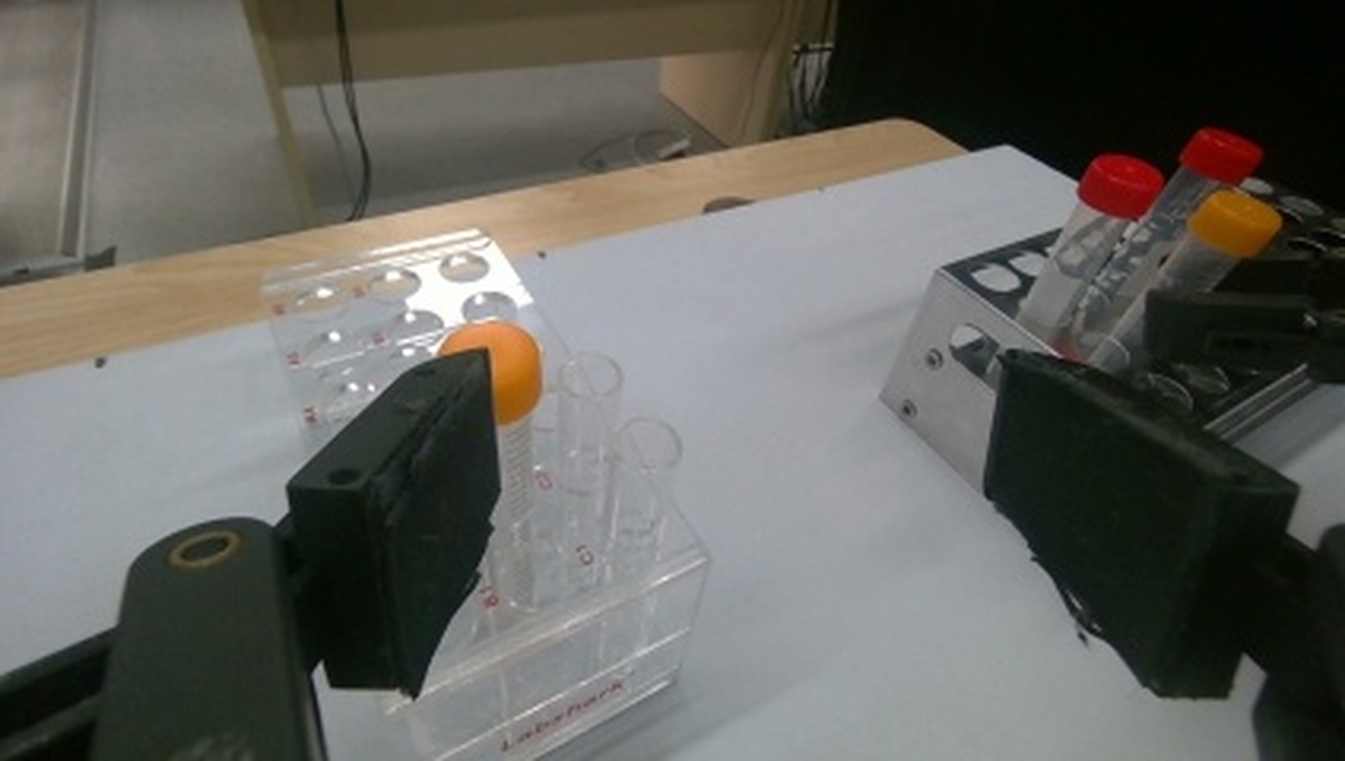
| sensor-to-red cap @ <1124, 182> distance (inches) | 8.1 |
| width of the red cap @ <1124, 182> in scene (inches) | 0.8 |
